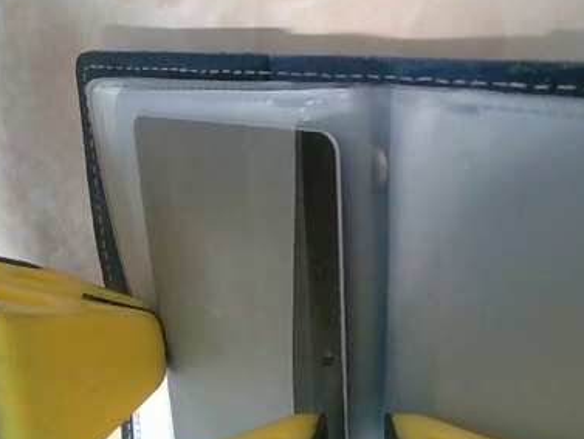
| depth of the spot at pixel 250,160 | 10.2 cm. |
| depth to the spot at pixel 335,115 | 8.9 cm. |
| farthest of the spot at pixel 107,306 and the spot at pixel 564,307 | The spot at pixel 107,306. |
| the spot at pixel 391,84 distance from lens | 9.0 cm. |
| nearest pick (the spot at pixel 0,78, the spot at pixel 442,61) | The spot at pixel 442,61. |
